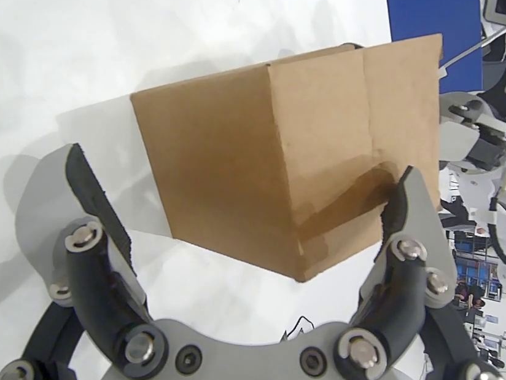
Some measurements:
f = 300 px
Measure the cardboard at pixel <279, 165> for me, longest side. 14.0 cm
I'd like the distance from the camera to the cardboard at pixel <279, 165>. 9.4 cm
